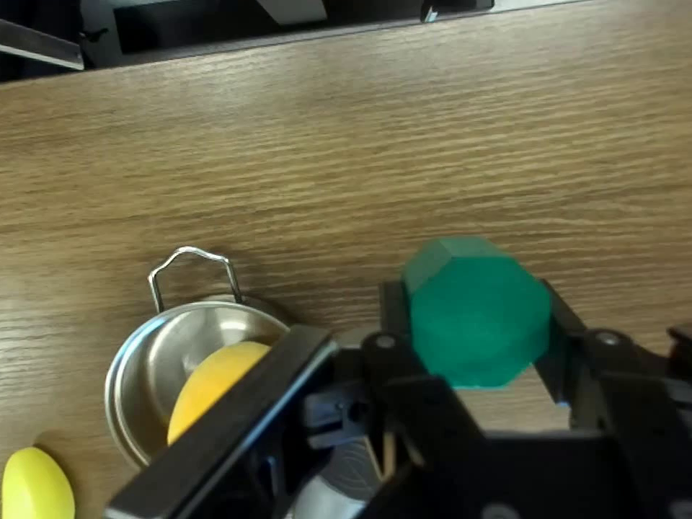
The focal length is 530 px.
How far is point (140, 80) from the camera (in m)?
0.24
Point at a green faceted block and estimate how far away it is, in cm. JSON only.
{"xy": [485, 324], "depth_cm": 14.6}
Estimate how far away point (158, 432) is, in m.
0.25
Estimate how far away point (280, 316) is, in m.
0.25
